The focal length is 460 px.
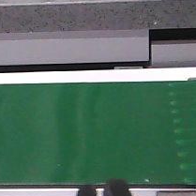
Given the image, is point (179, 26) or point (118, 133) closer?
point (118, 133)

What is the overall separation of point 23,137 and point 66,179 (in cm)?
6.6

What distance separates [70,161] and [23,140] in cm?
4.9

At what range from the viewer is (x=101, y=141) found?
33.9cm

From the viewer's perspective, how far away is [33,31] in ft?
1.91

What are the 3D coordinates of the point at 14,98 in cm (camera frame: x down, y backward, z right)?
(0.0, -40.9, -7.4)

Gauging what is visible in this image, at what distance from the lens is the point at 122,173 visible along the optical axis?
30.3 cm

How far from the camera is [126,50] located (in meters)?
0.60

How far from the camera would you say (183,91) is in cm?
39.4

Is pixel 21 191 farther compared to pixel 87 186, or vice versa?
pixel 21 191

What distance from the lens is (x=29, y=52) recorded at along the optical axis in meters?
0.61

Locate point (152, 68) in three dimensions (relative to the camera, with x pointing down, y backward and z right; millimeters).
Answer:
(-40, -610, 73)

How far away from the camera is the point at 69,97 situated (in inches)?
15.84

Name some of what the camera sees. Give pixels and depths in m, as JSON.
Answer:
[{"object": "green conveyor belt", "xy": [37, 132], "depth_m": 0.357}]

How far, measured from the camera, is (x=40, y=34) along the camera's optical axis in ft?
1.98

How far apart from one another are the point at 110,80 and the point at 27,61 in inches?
4.74

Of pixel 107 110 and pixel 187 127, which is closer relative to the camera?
pixel 187 127

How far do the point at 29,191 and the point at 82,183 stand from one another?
1.41 inches
